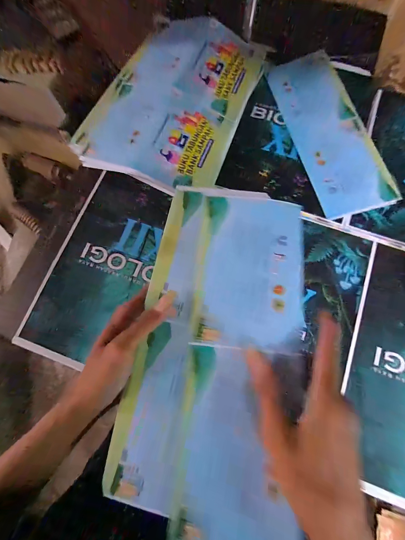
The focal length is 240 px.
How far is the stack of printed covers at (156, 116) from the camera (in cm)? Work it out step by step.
Endpoints: (211, 17), (140, 181)
Physical span ≈ 29.1 cm
Span in the image = √((211 - 140)² + (181 - 17)²) = 179 px
Depth = focal length × physical span / span in the image = 240 × 29.1 / 179 = 39.0 cm
